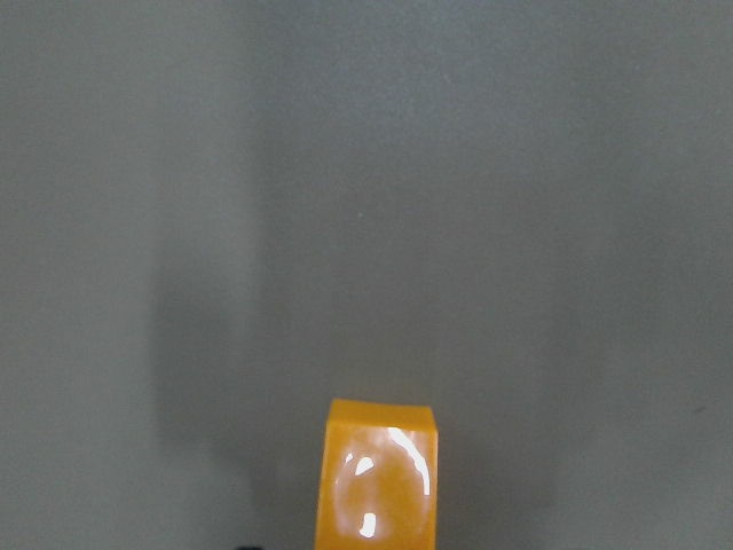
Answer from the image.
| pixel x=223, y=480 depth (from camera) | 0.169 metres |
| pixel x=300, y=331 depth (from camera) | 0.165 metres |
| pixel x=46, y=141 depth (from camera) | 0.160 metres |
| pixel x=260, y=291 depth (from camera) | 0.164 metres |
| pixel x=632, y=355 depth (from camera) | 0.164 metres |
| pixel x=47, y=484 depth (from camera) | 0.170 metres |
